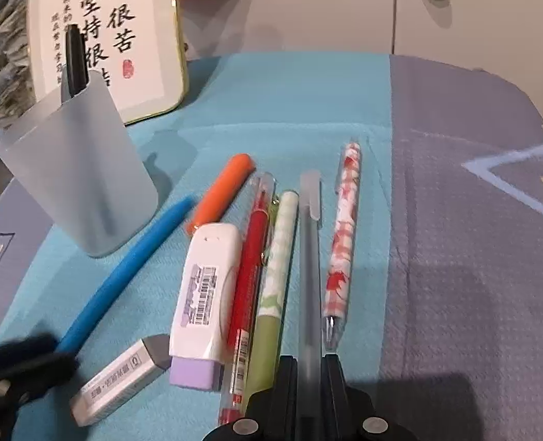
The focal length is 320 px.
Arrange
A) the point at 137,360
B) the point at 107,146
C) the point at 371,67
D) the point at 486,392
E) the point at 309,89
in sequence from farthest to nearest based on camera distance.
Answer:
the point at 371,67, the point at 309,89, the point at 107,146, the point at 137,360, the point at 486,392

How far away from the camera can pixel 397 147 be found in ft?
0.655

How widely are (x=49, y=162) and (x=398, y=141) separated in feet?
0.690

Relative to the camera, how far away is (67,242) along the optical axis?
201 mm

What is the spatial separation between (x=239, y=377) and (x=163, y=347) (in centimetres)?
3.9

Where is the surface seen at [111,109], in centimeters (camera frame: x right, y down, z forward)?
(-8.6, -6.3, 15.0)

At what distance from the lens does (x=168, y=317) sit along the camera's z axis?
0.477 feet

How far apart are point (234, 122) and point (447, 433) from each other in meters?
0.250

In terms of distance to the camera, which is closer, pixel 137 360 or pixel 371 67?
pixel 137 360

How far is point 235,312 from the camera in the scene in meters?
0.133

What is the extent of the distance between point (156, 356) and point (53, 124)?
0.118 metres

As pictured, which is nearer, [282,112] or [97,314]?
[97,314]

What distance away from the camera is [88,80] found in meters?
0.153

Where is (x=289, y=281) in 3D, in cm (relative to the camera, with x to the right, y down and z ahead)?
(0.8, 2.9, 14.7)

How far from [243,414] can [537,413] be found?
5.05 inches

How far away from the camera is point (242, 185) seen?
0.197 meters

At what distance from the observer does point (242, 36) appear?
1.802 ft

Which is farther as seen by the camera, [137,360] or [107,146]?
[107,146]

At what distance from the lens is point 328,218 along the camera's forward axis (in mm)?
168

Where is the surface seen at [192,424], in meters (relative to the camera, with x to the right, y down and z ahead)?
(-0.035, 0.081, 0.109)

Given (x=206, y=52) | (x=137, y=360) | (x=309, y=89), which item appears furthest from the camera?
(x=206, y=52)

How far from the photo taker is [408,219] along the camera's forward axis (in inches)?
6.28

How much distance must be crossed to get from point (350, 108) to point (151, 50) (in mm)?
195
